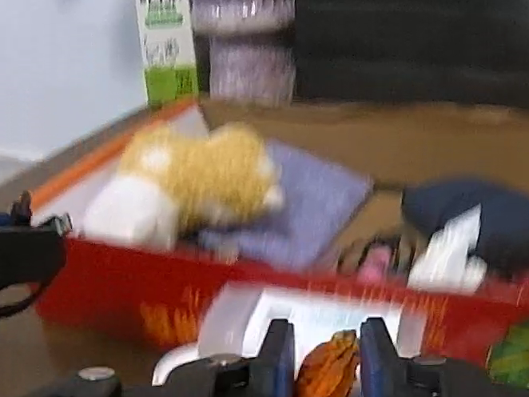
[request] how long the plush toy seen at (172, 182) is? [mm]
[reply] 113 millimetres
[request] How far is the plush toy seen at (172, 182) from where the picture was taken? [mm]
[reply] 341 millimetres
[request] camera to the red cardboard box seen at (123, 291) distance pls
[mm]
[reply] 289 millimetres
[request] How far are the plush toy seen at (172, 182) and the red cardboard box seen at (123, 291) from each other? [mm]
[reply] 78 millimetres
